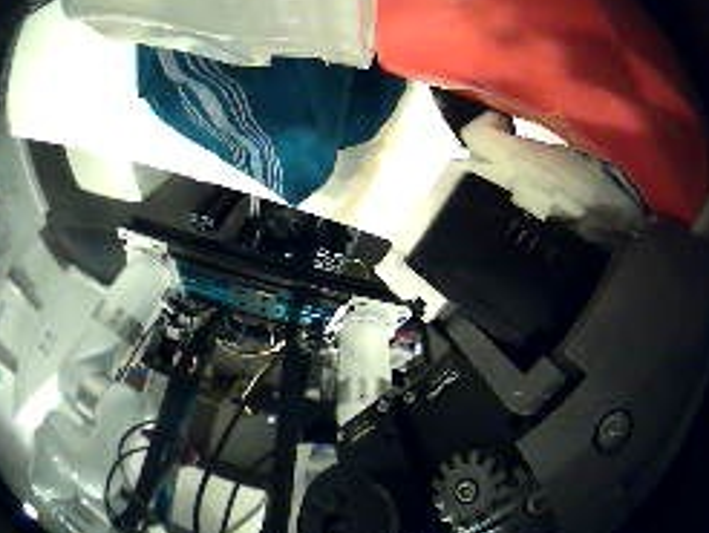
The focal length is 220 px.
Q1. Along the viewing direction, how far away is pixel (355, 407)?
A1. approximately 13.5 inches

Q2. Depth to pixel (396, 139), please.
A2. approximately 9.8 inches

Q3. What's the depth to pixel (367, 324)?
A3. approximately 17.0 inches

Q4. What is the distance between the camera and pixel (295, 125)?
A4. approximately 6.8 inches

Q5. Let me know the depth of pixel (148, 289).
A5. approximately 11.6 inches

